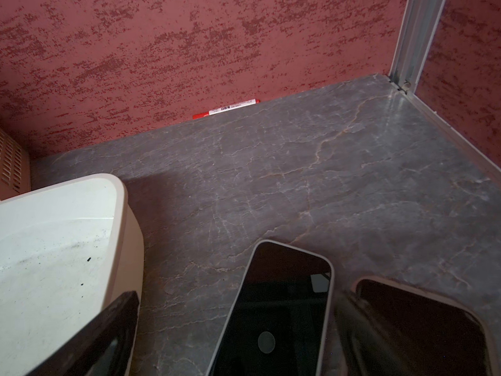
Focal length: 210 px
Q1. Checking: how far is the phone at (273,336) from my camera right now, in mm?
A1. Approximately 168 millimeters.

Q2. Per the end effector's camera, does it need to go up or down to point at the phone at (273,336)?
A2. Down.

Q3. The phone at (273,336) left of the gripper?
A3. No.

